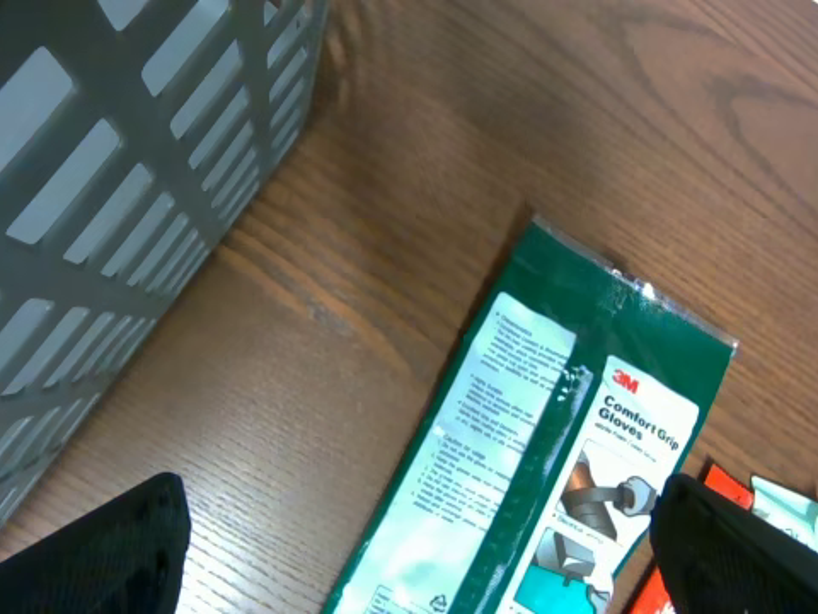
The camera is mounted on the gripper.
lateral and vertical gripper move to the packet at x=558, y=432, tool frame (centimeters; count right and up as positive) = 7.1, -11.0
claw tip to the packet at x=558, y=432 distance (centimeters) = 20.3
